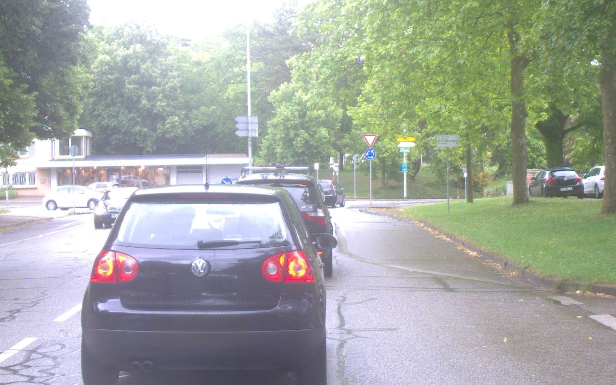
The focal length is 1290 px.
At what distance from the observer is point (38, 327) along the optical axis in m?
13.2

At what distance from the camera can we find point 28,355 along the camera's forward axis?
11135mm

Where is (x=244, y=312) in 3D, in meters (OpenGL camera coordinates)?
(-0.42, -0.78, -8.41)

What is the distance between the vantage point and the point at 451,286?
61.8ft

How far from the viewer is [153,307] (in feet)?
27.7

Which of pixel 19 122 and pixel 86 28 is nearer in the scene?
pixel 86 28

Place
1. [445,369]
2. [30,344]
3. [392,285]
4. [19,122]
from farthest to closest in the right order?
[19,122]
[392,285]
[30,344]
[445,369]

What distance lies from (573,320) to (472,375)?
4.26 metres

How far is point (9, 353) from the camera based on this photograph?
11223 millimetres

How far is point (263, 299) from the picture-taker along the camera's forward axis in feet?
27.9

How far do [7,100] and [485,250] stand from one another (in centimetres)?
2683

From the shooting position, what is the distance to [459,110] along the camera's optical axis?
5759 centimetres

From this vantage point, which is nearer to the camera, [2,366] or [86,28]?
[2,366]

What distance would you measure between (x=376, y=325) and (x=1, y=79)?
3775 centimetres

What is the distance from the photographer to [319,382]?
8.81m

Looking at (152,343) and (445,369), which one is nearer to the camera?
(152,343)

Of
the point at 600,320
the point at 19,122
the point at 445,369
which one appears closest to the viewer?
the point at 445,369

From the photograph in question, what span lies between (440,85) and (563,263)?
28255 mm

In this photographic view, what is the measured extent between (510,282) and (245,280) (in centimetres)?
1164

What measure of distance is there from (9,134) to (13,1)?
30.0m

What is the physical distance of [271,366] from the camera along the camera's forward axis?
8.48 m

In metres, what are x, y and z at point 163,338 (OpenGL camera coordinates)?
(-0.96, -0.96, -8.50)

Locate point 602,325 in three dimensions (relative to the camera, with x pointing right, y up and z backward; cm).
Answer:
(311, -139, -1366)
